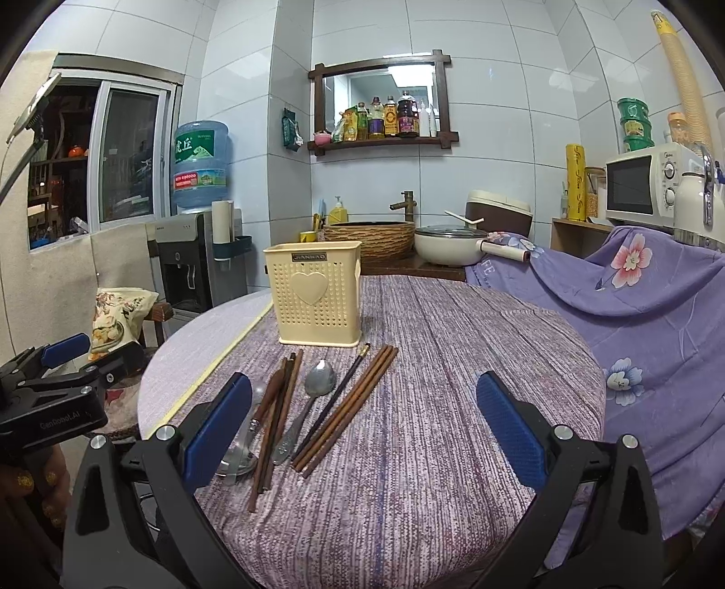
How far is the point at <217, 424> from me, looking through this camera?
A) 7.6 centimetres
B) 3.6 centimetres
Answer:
A
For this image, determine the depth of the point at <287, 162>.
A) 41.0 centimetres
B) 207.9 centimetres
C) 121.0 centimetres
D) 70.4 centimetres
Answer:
C
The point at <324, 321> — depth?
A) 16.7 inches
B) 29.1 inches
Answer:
A
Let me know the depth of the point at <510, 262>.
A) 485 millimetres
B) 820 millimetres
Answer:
B
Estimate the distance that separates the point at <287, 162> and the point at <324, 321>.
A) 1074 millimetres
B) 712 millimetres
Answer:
A
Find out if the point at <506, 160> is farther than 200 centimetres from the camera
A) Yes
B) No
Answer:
B
